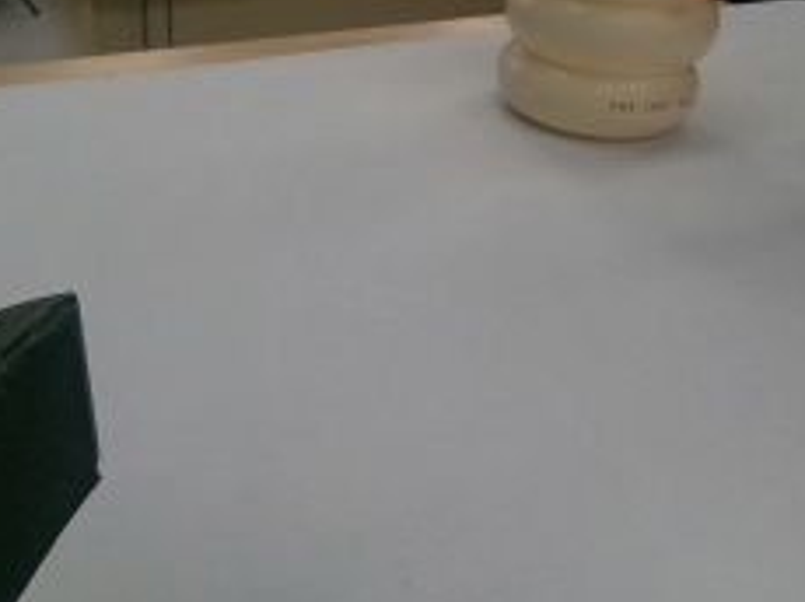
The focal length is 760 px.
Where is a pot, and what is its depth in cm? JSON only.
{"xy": [621, 19], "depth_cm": 33.8}
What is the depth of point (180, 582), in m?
0.162
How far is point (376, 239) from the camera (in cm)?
28.3
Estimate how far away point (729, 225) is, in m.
0.311
